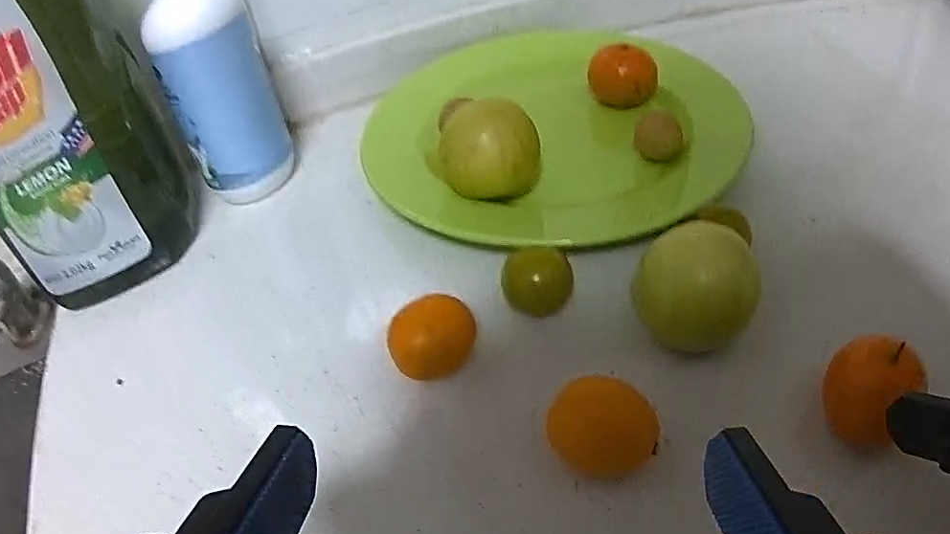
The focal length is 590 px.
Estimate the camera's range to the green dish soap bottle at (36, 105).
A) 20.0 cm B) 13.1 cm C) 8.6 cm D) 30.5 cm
A
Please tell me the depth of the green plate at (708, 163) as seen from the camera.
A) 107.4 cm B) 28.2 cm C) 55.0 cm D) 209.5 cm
B
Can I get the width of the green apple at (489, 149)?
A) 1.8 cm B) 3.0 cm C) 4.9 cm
C
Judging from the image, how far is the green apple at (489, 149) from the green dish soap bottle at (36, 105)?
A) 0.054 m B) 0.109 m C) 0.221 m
C
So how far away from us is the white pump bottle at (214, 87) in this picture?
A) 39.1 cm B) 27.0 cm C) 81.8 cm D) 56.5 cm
B
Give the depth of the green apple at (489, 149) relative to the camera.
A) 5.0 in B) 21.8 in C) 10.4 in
C
